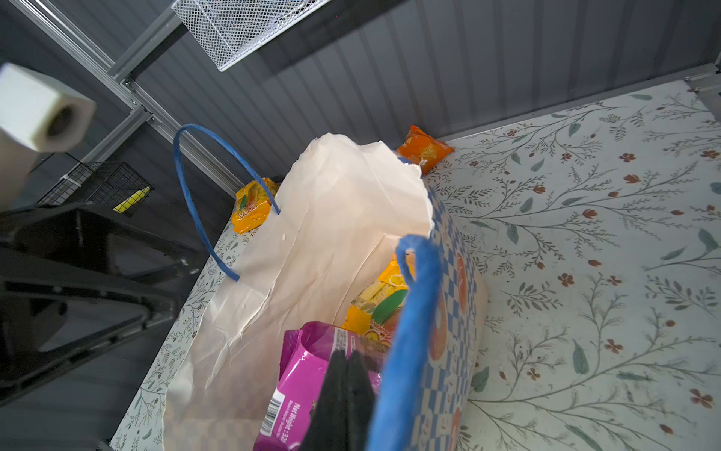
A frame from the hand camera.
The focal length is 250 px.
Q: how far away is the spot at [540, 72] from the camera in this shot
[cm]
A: 47.9 centimeters
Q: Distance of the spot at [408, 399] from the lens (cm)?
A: 7.3 centimeters
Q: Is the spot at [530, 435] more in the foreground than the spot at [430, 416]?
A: no
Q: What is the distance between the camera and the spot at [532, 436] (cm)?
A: 27.5 centimeters
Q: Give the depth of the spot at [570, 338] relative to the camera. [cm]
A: 30.3 centimeters
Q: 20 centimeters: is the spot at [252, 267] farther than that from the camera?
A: yes
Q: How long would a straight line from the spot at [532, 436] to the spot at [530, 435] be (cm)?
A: 0.2 centimeters
